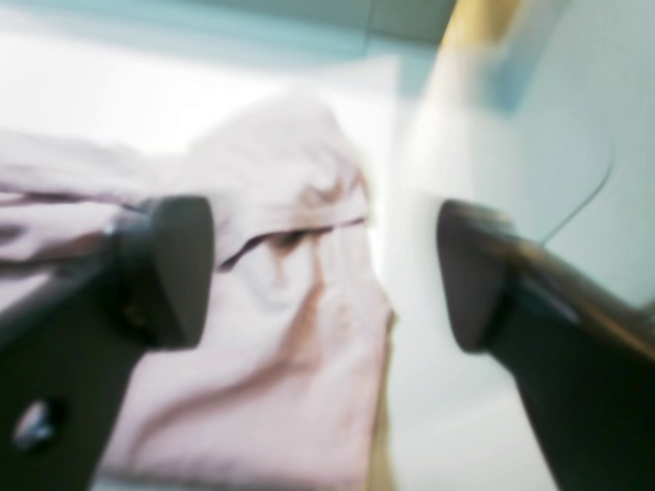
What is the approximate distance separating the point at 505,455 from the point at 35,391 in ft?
0.90

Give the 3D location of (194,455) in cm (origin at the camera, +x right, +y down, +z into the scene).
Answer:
(-7.9, 12.5, 22.1)

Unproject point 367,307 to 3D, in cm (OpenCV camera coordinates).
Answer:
(3.1, 4.8, 28.9)

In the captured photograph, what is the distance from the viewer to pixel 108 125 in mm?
359

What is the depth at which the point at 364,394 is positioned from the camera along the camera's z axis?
253 mm

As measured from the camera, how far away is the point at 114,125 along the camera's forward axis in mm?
360

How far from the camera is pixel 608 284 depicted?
0.26 meters

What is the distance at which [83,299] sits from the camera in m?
0.07

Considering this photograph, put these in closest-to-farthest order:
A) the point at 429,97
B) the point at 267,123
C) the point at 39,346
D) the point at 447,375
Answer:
the point at 39,346 → the point at 447,375 → the point at 267,123 → the point at 429,97

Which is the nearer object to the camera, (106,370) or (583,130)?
(106,370)

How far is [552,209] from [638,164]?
0.09 meters

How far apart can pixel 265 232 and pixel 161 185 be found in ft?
0.33

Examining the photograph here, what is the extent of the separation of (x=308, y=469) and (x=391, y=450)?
5.4cm

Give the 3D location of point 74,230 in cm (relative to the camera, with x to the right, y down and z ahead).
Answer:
(-18.1, -1.1, 26.5)

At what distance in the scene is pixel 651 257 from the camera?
0.23 m

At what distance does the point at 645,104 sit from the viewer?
26.0 centimetres

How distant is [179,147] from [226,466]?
0.28 meters

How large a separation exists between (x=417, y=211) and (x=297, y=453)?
0.23 m

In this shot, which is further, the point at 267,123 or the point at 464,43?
the point at 464,43

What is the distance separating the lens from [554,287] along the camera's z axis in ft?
0.22

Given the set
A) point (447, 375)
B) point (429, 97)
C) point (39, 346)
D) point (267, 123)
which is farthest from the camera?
point (429, 97)

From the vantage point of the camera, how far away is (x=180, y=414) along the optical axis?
0.745 ft

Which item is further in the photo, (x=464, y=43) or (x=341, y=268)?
(x=464, y=43)
